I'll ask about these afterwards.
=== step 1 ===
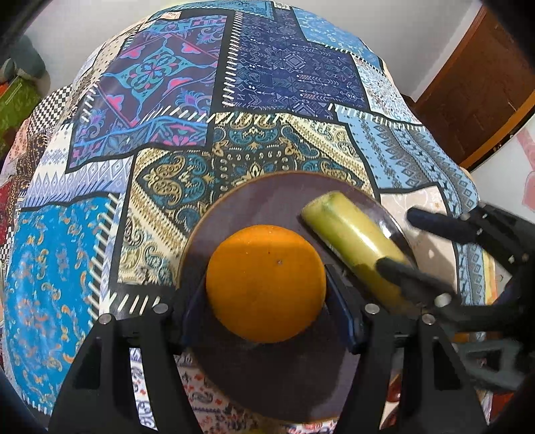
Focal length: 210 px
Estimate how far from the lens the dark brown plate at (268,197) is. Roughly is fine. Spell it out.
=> Sixteen centimetres
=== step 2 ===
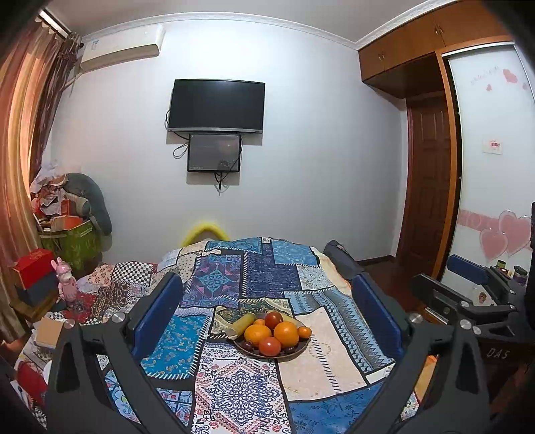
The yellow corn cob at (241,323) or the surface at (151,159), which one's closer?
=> The yellow corn cob at (241,323)
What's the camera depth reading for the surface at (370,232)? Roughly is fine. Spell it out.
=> Two hundred nine centimetres
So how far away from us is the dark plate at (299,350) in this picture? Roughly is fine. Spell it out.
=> Thirty-nine centimetres
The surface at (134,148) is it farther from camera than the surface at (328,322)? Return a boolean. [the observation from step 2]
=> True
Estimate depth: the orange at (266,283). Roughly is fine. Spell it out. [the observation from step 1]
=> Nine centimetres
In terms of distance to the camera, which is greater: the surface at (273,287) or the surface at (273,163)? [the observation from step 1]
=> The surface at (273,163)
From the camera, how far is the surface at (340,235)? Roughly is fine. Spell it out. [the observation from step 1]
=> Fourteen centimetres
